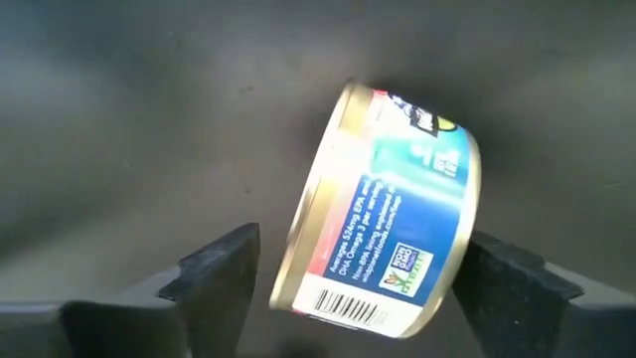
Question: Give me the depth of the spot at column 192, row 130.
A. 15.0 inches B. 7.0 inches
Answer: B

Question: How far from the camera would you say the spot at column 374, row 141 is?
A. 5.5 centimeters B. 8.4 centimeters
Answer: B

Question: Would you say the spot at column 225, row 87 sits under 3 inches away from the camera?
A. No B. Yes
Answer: A

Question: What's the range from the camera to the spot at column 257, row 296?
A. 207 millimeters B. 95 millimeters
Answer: A

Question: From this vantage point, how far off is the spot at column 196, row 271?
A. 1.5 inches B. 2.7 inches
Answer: B

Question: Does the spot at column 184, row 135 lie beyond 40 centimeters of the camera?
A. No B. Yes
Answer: A

